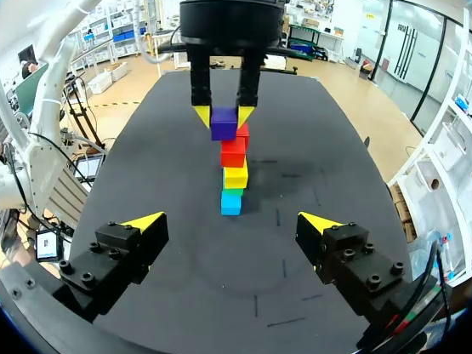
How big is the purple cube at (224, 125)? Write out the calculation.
True span ~ 4.0 cm
Edge pixels: (224, 107), (224, 139)
Apparent span = 139 - 107 = 32 px
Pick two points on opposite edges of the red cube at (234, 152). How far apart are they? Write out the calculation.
True span ~ 3.0 cm
Edge pixels: (221, 152), (245, 152)
Apparent span = 245 - 221 = 24 px
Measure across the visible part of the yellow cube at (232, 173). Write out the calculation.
True span ~ 3.1 cm
Edge pixels: (224, 173), (247, 173)
Apparent span = 247 - 224 = 23 px
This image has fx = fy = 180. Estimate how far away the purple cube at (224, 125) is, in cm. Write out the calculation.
Distance = focal length * true span / apparent span = 180 * 4.0 / 32 = 22.5 cm
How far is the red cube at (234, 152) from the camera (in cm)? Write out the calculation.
Distance = focal length * true span / apparent span = 180 * 3.0 / 24 = 22.5 cm
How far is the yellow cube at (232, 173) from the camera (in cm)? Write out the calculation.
Distance = focal length * true span / apparent span = 180 * 3.1 / 23 = 24.3 cm
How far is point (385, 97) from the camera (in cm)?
272.7
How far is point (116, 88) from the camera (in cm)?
222.6
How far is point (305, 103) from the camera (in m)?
0.546
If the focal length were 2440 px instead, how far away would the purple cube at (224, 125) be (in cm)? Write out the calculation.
Distance = focal length * true span / apparent span = 2440 * 4.0 / 32 = 305.0 cm
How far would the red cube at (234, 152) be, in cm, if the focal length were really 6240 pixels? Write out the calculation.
Distance = focal length * true span / apparent span = 6240 * 3.0 / 24 = 780.0 cm
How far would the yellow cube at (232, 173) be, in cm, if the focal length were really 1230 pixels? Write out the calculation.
Distance = focal length * true span / apparent span = 1230 * 3.1 / 23 = 165.8 cm
